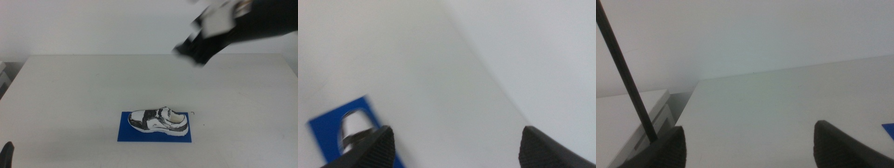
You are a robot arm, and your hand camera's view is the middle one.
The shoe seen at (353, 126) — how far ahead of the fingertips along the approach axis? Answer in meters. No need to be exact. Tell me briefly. The shoe seen at (353, 126): 0.22m.
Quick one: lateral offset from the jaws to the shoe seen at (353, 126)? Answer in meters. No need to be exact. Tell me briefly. Estimate: 0.17m to the left.
